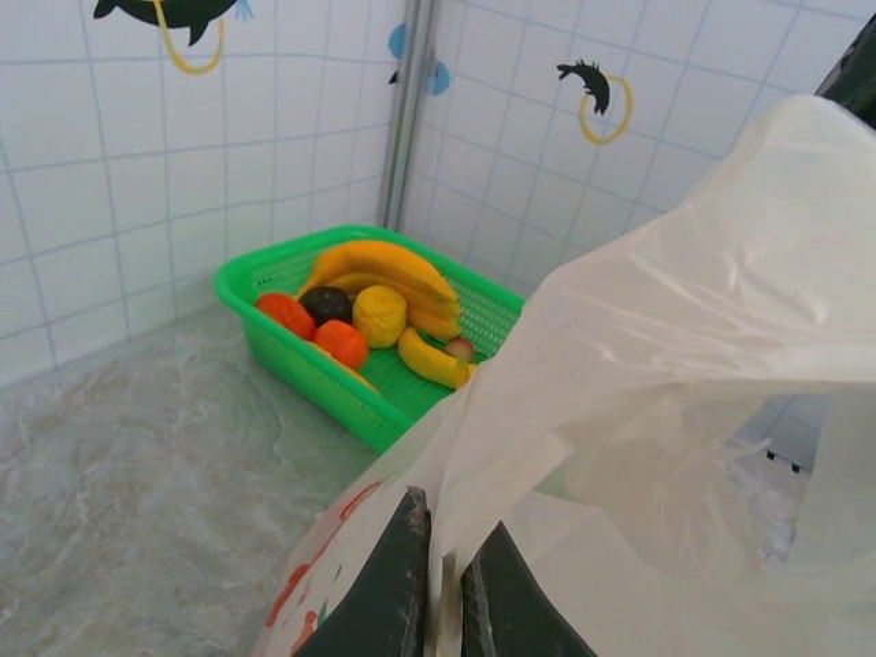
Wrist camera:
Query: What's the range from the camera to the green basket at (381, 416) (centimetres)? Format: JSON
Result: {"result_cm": 44.2}
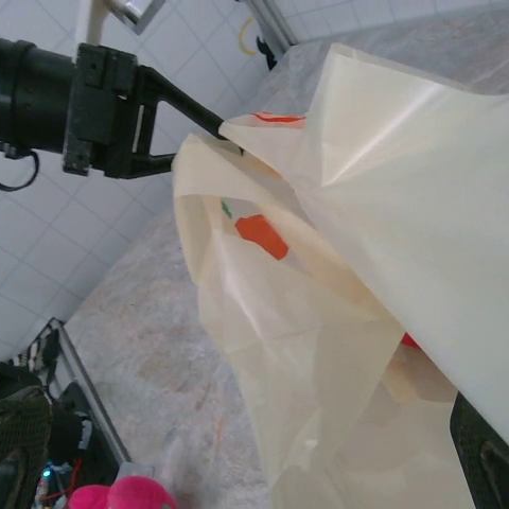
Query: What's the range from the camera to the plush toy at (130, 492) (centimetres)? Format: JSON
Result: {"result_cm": 33.2}
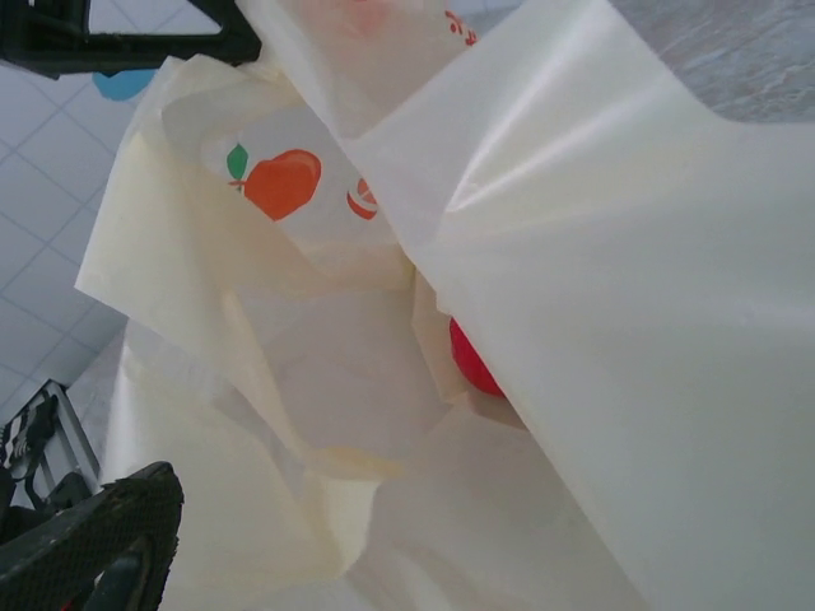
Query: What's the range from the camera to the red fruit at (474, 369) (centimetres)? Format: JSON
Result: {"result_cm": 31.4}
